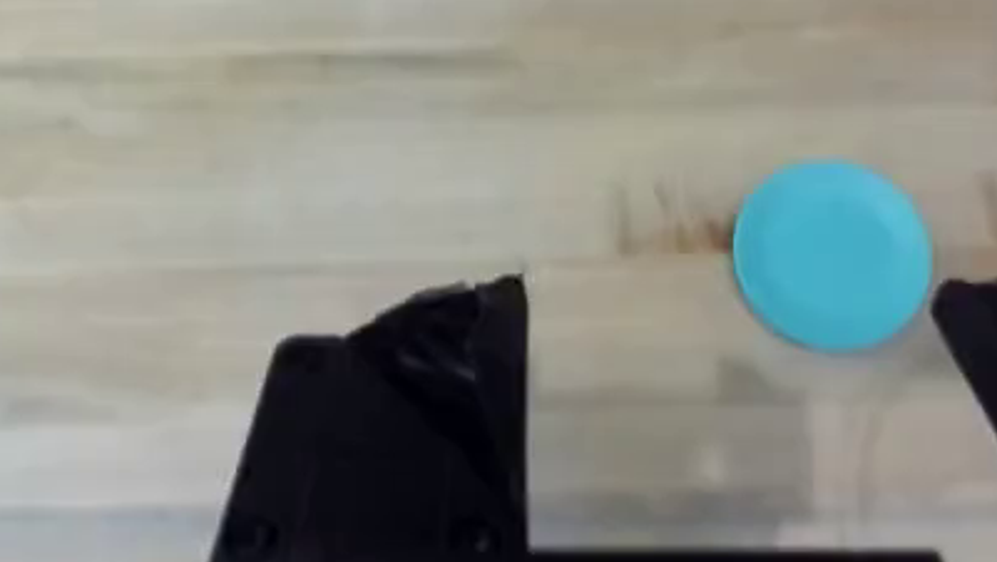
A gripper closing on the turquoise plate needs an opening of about 0.115 meters.
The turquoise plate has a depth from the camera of 0.531 meters.
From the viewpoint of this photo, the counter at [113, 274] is 0.539 meters away.
